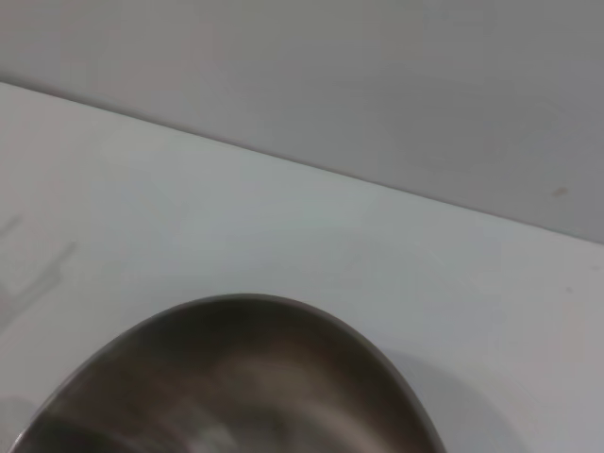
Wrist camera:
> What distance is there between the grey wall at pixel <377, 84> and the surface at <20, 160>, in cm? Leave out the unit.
32.0
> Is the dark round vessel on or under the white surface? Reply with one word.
On
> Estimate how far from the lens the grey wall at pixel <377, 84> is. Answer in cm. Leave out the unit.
35.7
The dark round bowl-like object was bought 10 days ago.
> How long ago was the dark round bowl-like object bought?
10 days ago
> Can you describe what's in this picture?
The picture shows part of a dark, brownish round bowl or pan on a pale white surface, with a plain grey area behind it and some soft shadows.
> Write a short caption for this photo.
A dark brown round bowl or pan sits on a white surface beside a plain grey area.
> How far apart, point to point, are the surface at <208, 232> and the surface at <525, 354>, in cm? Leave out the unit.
22.9
